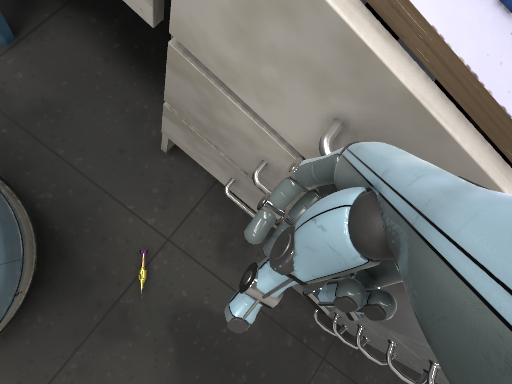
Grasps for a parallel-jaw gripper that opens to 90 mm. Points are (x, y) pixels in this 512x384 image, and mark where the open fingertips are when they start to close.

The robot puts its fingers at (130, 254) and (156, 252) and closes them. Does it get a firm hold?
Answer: No

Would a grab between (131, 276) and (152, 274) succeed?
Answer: Yes

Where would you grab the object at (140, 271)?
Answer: [[133, 273], [150, 273]]

